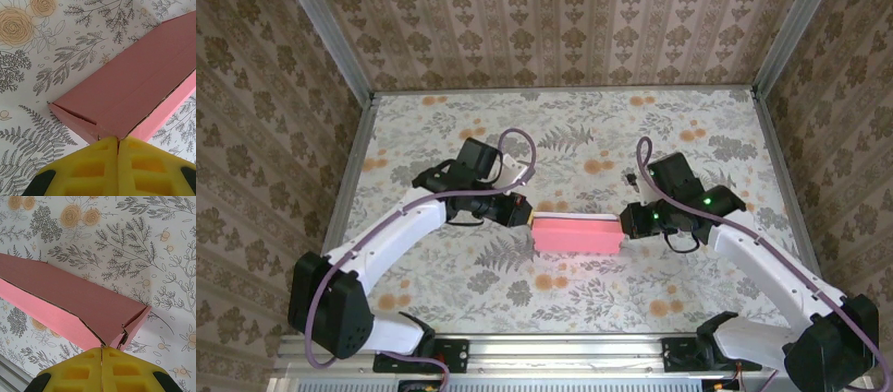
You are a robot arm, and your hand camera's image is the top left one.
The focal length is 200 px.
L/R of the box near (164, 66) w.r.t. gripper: Right.
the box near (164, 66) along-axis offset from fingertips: 2.7 in.
